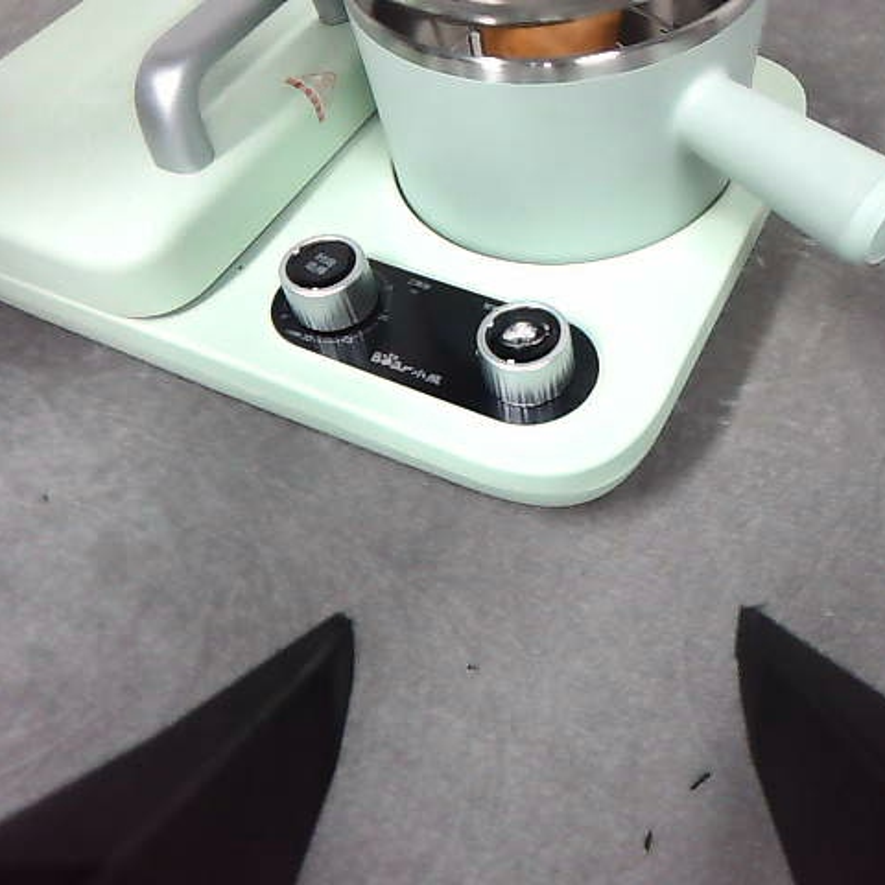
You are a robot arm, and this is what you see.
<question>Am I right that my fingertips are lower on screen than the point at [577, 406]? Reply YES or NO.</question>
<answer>YES</answer>
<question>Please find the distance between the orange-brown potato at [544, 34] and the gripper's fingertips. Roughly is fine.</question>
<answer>21 cm</answer>
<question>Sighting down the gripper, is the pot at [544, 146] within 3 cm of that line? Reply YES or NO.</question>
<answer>NO</answer>
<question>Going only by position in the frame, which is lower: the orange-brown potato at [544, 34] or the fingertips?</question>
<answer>the fingertips</answer>
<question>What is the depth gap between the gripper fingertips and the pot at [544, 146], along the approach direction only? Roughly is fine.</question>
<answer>20 cm</answer>
